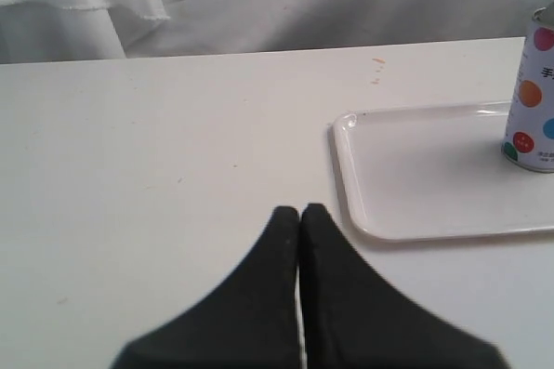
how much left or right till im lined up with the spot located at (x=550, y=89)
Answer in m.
0.209 m right.
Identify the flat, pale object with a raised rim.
It is a shallow white tray.
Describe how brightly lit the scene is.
Brightly lit
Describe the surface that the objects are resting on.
They are on a plain white tabletop.
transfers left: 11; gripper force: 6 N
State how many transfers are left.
11 transfers
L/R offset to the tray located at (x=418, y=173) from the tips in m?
0.114 m right.
